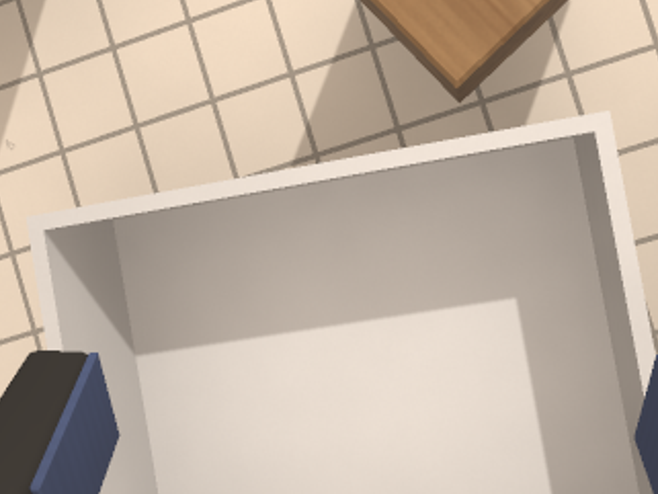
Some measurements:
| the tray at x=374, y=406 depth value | 17 cm |
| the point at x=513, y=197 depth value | 16 cm |
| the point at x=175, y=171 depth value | 18 cm |
